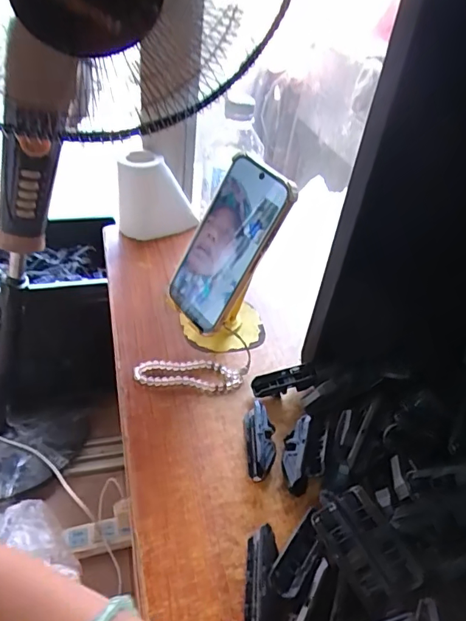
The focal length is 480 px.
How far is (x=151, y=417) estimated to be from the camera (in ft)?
1.425

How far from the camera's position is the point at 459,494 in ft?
1.076

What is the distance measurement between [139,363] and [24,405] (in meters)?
0.738

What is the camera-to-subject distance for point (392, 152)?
35.6cm

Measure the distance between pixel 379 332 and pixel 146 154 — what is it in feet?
1.231

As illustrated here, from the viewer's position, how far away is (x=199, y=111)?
0.637 metres

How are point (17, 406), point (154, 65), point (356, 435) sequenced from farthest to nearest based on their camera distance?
point (17, 406)
point (154, 65)
point (356, 435)

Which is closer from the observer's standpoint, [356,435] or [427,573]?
[427,573]

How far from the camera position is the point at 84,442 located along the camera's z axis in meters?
1.071

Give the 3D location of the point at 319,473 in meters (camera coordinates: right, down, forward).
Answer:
(0.069, 0.131, 0.388)

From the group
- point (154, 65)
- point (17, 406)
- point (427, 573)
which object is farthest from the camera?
point (17, 406)

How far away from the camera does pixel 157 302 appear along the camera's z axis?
1.884 ft

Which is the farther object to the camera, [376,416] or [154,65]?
[154,65]

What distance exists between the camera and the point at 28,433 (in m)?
1.040

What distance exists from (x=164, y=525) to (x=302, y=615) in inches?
4.44

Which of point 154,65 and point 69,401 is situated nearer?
point 154,65

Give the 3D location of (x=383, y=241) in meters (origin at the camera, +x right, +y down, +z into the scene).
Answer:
(0.130, -0.060, 0.417)

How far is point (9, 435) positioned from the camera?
3.360 ft

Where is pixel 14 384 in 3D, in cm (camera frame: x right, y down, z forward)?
(-47.8, 16.2, 105.8)

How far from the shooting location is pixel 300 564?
1.063 feet

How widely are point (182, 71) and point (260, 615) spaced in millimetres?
581

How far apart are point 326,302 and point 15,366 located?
2.683 feet

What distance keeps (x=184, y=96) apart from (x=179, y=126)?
0.118 feet
